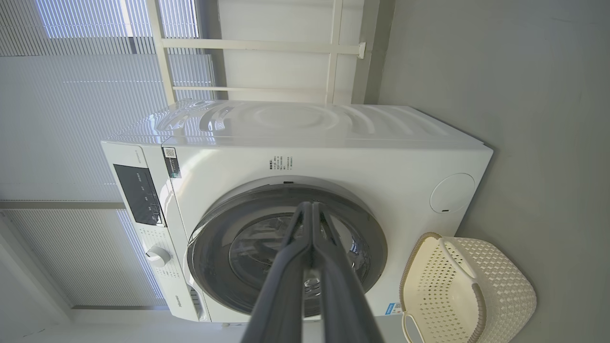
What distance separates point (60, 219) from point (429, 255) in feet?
6.291

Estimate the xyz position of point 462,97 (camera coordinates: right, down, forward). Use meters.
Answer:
(0.395, -0.180, 0.575)

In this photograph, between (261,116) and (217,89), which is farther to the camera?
(217,89)

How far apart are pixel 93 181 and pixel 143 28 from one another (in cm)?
86.3

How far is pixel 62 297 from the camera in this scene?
1.612 m

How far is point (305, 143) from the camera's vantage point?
1.480 feet

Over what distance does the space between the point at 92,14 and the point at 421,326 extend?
1.588m

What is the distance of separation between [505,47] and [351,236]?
49.7 cm

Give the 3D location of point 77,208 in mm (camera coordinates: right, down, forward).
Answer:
(-1312, 228, 1307)

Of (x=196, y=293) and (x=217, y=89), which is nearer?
(x=196, y=293)

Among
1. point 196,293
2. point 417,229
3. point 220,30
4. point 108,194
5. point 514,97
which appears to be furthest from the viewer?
point 108,194

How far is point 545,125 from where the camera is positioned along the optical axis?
37.9 centimetres

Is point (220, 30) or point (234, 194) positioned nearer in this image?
point (234, 194)

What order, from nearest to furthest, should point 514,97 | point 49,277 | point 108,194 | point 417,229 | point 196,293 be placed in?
point 514,97 → point 417,229 → point 196,293 → point 108,194 → point 49,277

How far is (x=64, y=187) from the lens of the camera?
1.244 meters

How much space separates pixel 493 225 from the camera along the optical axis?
1.572ft

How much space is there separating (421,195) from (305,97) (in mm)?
747

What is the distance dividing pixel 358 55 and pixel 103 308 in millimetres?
2472

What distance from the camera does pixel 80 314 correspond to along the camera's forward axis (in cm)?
169.4

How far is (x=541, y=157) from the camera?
38.9 centimetres

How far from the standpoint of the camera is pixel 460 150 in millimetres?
453

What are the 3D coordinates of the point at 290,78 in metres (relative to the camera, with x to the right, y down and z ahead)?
(-0.061, -0.407, 1.048)

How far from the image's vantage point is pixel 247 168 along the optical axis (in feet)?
1.469
